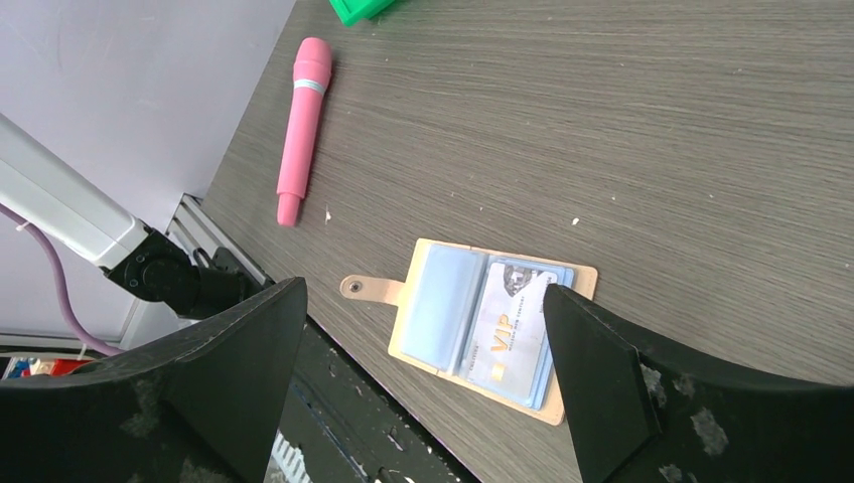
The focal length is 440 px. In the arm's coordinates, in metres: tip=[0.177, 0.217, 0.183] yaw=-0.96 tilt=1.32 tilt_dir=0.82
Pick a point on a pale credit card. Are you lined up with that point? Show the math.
Pale credit card: at (508, 332)
Where the gripper would land if lowered straight down: (591, 347)
Error right in the picture ≈ -0.053 m
Error up in the picture ≈ 0.014 m
Picture right, in the arm's axes = (cos(yaw), sin(yaw)) = (cos(-0.96), sin(-0.96)) = (0.574, -0.819)
Picture up, in the arm's axes = (-sin(yaw), cos(yaw)) = (0.819, 0.574)
Move = error right × picture right + error up × picture up = -0.053 × (0.574, -0.819) + 0.014 × (0.819, 0.574) = (-0.019, 0.051) m
New position = tip + move = (0.177, 0.217) + (-0.019, 0.051) = (0.158, 0.268) m
Distance to move = √((-0.019)² + 0.051²) = 0.054 m
Lined up (within 0.02 m)? 0.054 ≥ 0.02, so no
